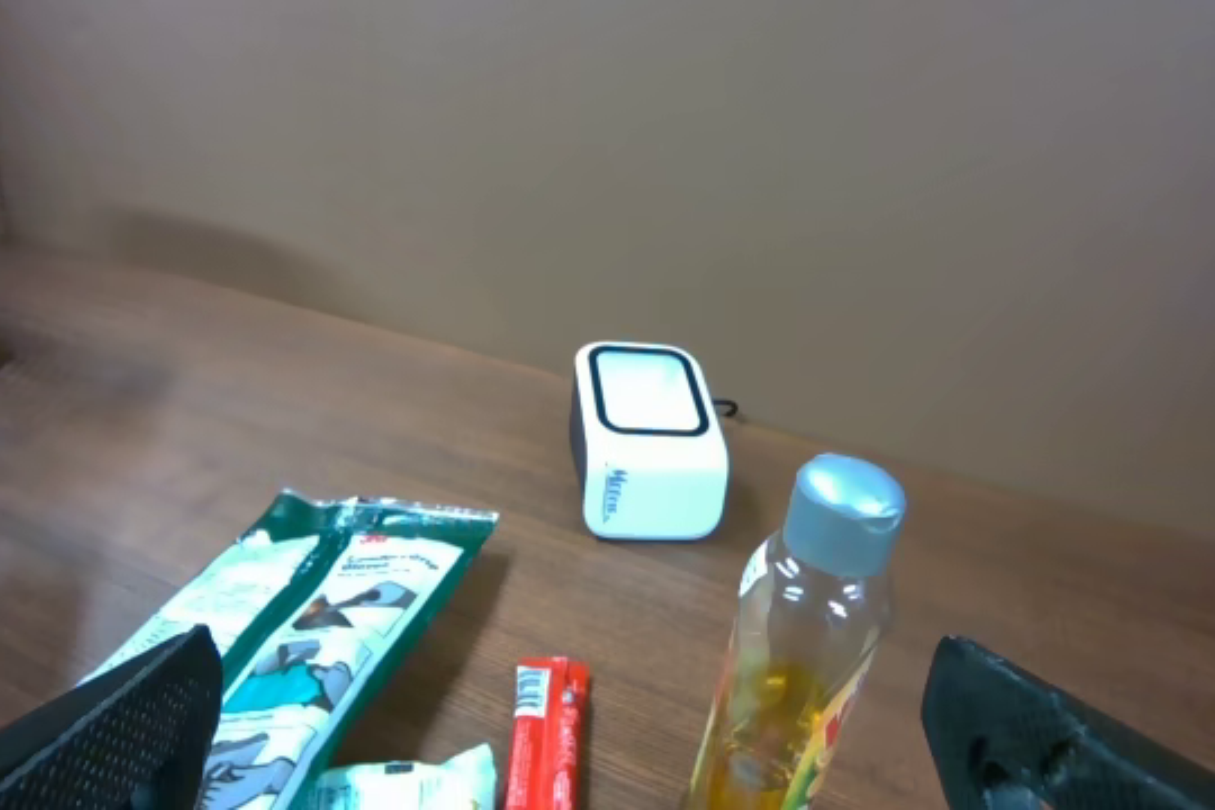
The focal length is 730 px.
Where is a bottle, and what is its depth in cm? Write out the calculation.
Location: (813, 617)
Edge pixels: (737, 625), (870, 659)
Size in pixels = √((870 - 737)² + (659 - 625)²) = 137 px
True size ≈ 3.8 cm
Depth = focal length · true size / size in pixels = 730 · 3.8 / 137 = 20.2 cm
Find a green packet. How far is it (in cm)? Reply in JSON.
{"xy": [318, 597], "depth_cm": 34.1}
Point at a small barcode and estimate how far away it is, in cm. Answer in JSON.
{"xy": [532, 678], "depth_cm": 32.8}
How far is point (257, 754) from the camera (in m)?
0.246
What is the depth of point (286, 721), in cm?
25.9
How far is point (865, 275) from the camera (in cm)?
55.8
